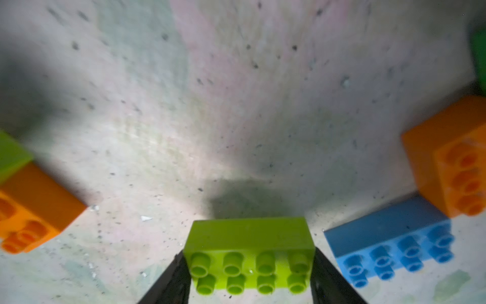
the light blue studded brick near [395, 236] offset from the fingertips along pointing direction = 0.8 centimeters
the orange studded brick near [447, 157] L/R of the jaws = Right
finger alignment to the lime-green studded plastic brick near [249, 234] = Right: 0.2 centimeters / up: 1.9 centimeters
